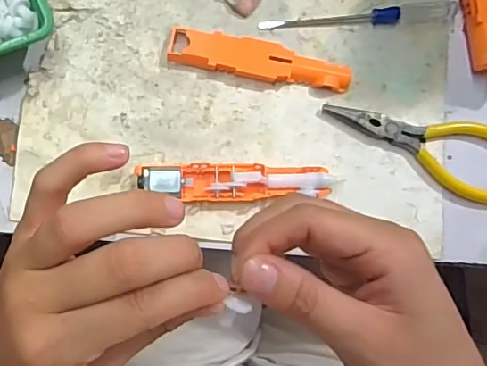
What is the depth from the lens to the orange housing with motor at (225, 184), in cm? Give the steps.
Edge pixels: (137, 182), (338, 182)
Real size across the view: about 12.7 cm
Size in the image = 338 - 137 = 201 px
Focal length: about 520 px
Distance = focal length * real size / size in the image = 520 * 12.7 / 201 = 32.9 cm
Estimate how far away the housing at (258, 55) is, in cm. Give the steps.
Edge pixels: (169, 41), (351, 78)
Real size across the view: about 12.2 cm
Size in the image = sqrt((351 - 169)^2 + (78 - 41)^2) = 186 px
Distance = focal length * real size / size in the image = 520 * 12.2 / 186 = 34.1 cm
